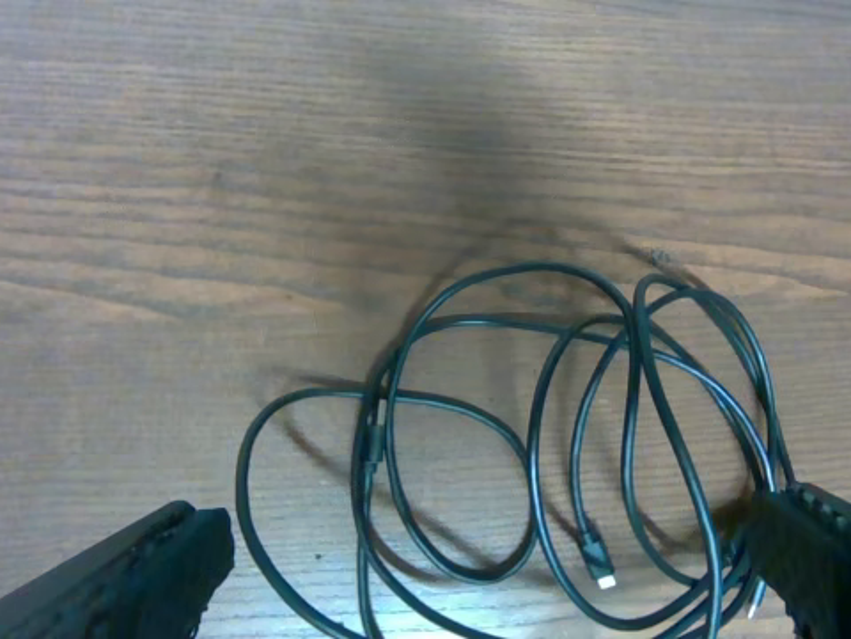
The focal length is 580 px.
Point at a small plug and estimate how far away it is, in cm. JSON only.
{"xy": [594, 551], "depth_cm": 27.9}
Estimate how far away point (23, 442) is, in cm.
25.5
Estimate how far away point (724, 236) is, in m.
0.335
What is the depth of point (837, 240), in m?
0.347
